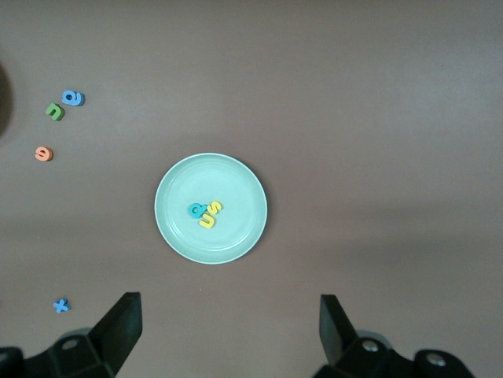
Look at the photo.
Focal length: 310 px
Input: hand lined up w/ the blue plate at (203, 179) to within 4.3 centimeters? Yes or no?
Output: no
Input: Along the line the hand is pointing, how far ahead of the fingertips does the blue plate lie? Reply in plain English.
Output: Still 38.9 centimeters.
